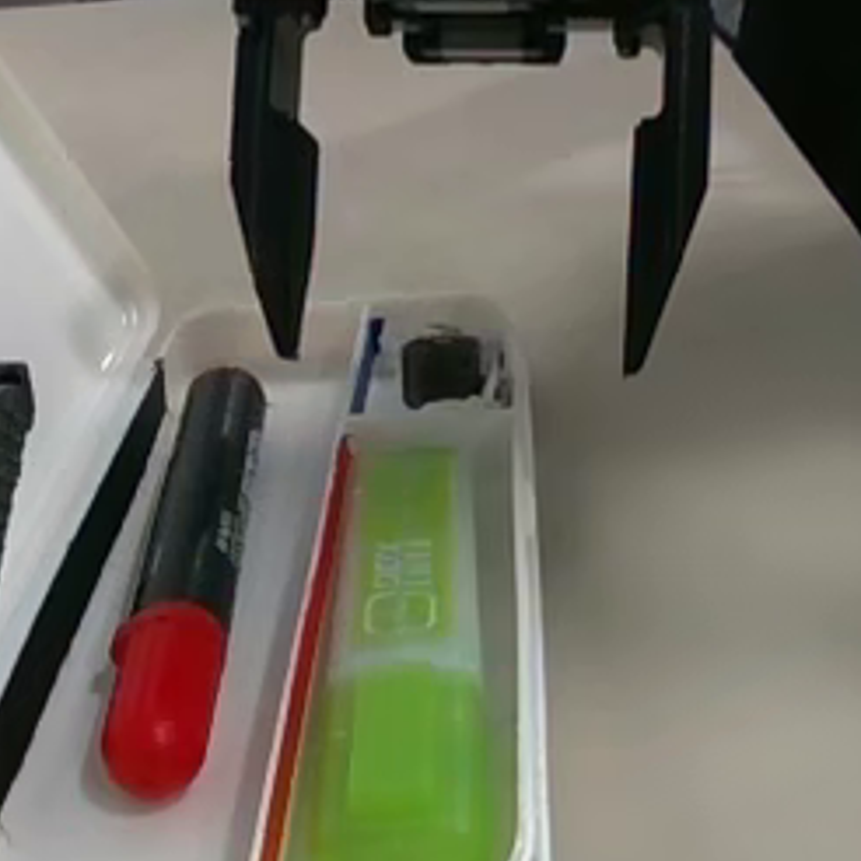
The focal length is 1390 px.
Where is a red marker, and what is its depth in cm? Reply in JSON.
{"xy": [159, 729], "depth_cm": 21.6}
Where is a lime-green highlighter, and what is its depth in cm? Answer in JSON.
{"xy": [397, 768], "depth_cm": 20.1}
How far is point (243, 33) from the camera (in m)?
0.290
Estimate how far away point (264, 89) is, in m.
0.288
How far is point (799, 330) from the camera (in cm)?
35.3
